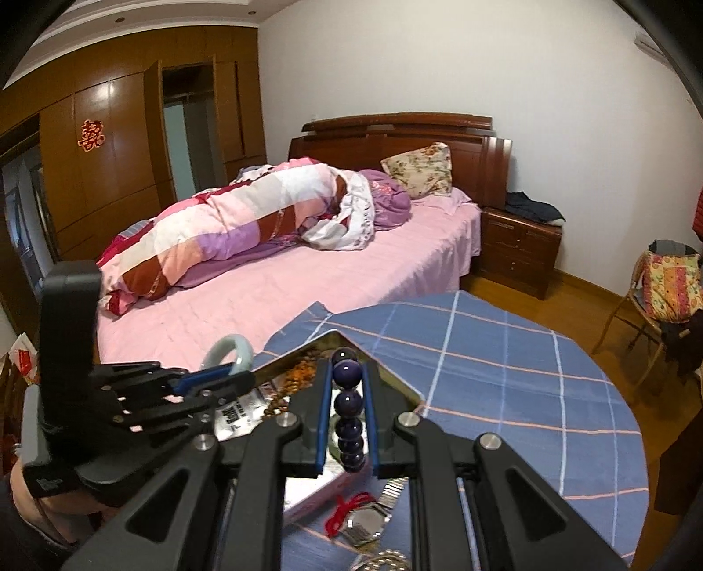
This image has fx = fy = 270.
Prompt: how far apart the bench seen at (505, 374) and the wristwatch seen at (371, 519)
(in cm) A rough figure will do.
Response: 24 cm

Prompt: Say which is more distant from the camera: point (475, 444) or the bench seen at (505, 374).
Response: The bench seen at (505, 374)

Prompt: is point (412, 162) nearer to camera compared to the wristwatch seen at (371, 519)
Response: Nope

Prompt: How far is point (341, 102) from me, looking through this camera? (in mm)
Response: 1963 mm

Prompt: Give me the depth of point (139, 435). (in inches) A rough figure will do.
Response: 4 in

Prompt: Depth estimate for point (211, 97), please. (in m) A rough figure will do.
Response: 2.00 m

